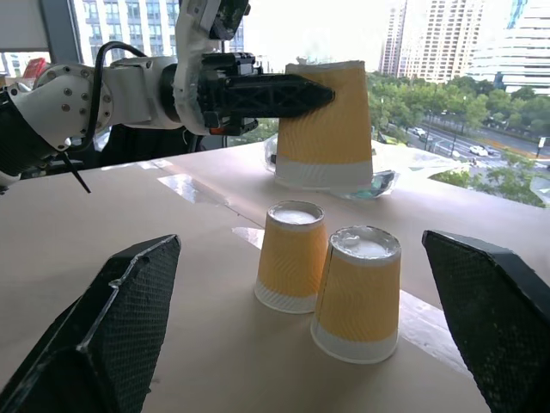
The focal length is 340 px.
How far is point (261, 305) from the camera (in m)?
0.31
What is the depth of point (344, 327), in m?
0.26
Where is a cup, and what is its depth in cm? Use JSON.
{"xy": [295, 238], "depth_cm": 29.0}
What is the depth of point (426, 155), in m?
0.55
